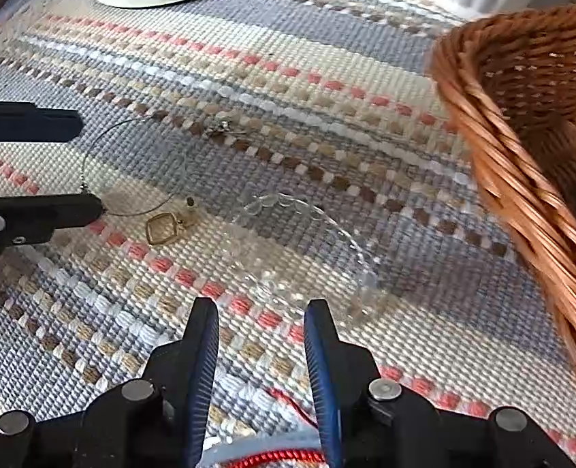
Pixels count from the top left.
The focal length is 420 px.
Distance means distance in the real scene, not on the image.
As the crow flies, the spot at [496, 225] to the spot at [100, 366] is 18.0 centimeters.
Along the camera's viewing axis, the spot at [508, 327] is 15.3 centimeters out.
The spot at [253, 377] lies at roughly 15.0 centimeters from the camera.
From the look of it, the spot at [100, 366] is 15.2 centimeters from the camera.
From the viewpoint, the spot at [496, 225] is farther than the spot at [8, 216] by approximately 4.3 centimeters.
